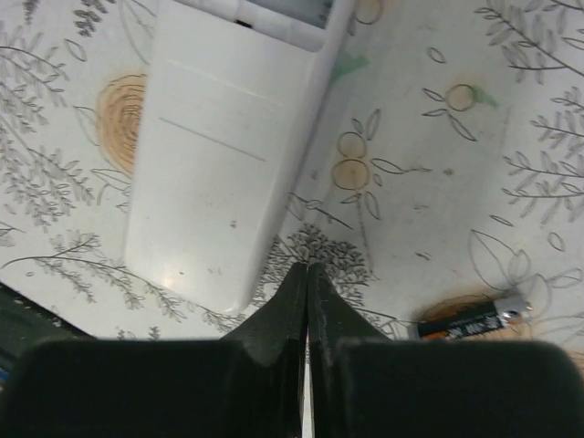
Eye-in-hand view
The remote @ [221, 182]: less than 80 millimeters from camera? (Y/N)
N
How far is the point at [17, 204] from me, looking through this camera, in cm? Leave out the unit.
18.2
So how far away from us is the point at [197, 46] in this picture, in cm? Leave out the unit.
11.6
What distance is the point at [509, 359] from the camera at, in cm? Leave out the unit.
3.2
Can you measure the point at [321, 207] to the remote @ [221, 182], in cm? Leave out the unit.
3.7
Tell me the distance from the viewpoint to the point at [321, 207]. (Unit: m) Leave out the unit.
0.143
